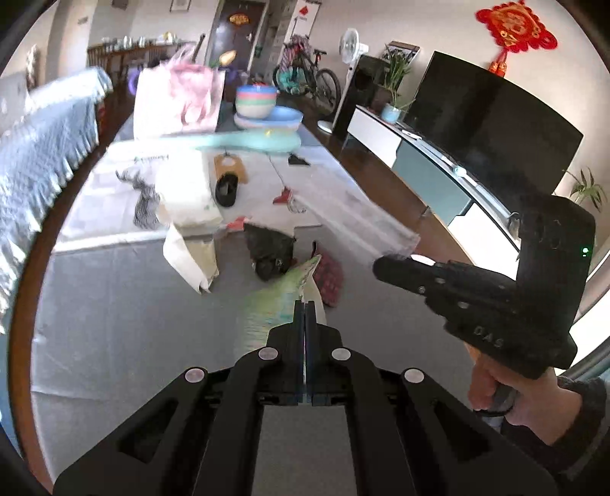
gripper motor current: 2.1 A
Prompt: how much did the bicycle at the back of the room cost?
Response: i can't tell its price from a photo.

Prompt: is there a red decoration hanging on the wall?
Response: yes, at the upper right

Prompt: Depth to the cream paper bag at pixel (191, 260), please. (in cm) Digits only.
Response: 22.6

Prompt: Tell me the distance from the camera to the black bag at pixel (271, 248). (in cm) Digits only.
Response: 25.7

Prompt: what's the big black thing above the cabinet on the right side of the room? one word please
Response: tv

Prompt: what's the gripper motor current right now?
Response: it's 2.1 A

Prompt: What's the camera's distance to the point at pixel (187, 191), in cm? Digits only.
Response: 32.4

